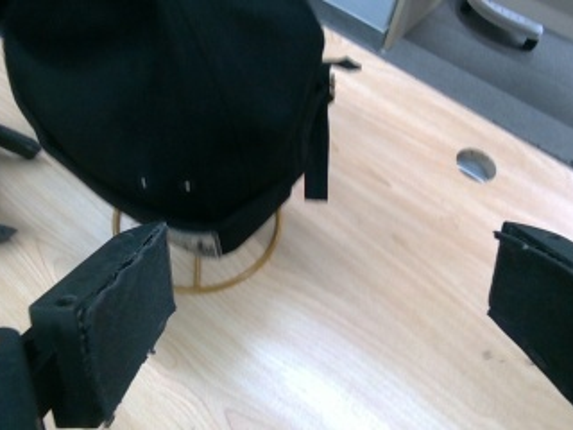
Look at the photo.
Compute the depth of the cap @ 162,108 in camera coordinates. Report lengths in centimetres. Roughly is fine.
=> 18
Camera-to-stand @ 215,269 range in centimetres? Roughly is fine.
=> 35
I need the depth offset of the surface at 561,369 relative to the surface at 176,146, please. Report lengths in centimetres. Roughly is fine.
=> -11
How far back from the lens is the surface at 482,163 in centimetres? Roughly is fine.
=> 46
